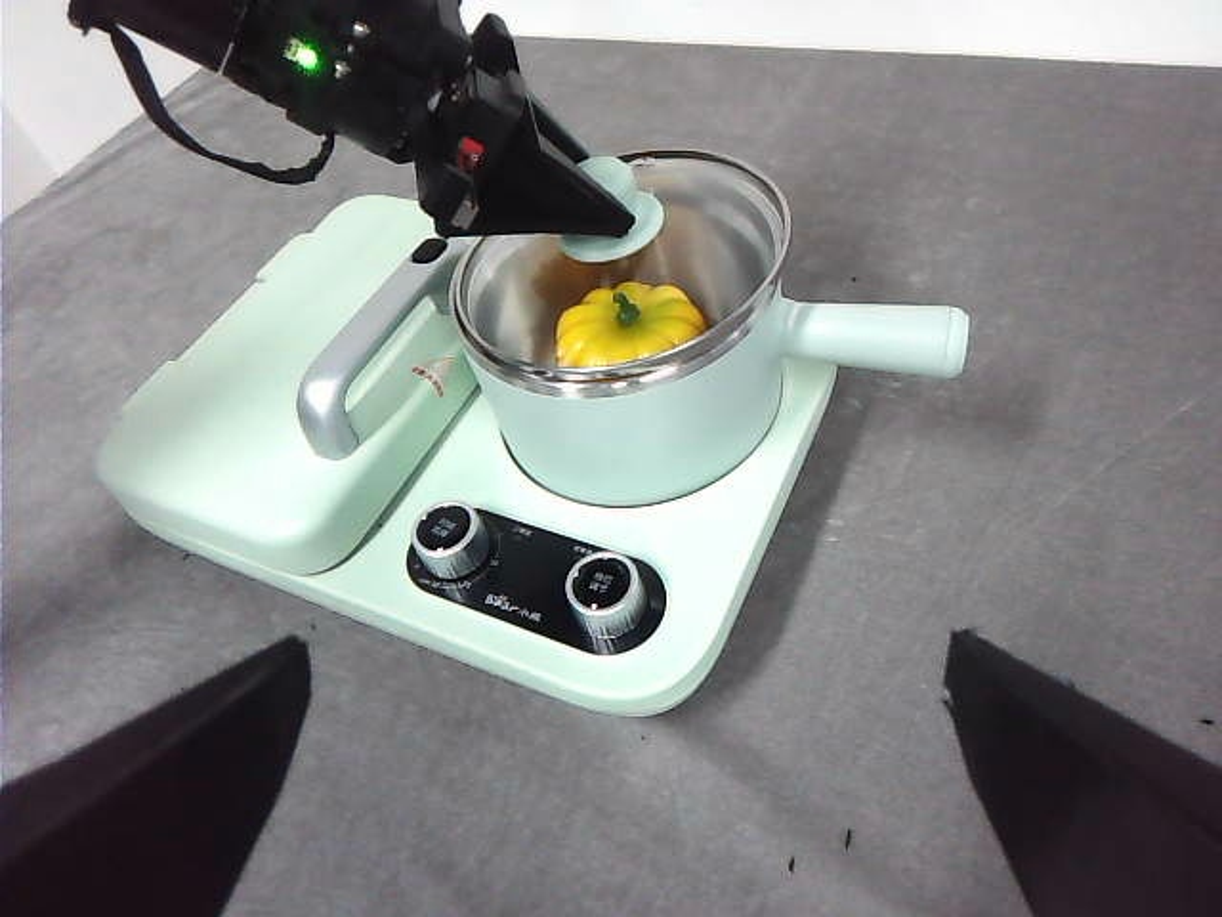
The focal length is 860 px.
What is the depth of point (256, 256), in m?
0.713
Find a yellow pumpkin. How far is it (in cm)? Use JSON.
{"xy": [634, 319], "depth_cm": 42.6}
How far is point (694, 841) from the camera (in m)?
0.369
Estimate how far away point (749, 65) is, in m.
0.768
